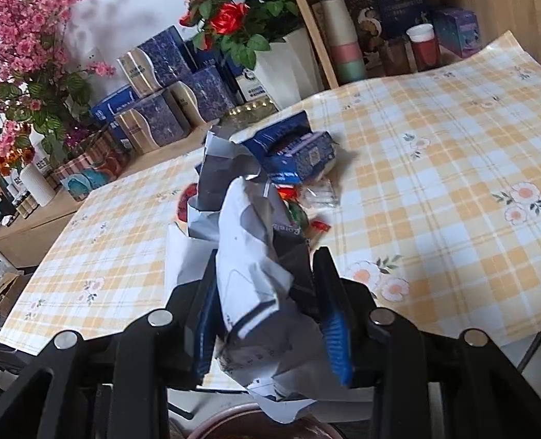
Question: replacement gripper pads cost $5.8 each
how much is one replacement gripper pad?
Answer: One replacement gripper pad costs $5.8.

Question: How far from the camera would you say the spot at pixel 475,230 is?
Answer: 11 inches

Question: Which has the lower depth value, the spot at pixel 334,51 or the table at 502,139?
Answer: the table at 502,139

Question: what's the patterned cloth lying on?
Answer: The patterned cloth is lying on the table.

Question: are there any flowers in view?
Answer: Yes, there are.

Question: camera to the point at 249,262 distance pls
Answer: 3 inches

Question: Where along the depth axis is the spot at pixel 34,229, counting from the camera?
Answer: 44 inches

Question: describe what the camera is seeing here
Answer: A black gripper holds a crumpled silvery-grey wrapper over a table with a floral cloth, with small packets, boxes, a bottle and flowers further back.

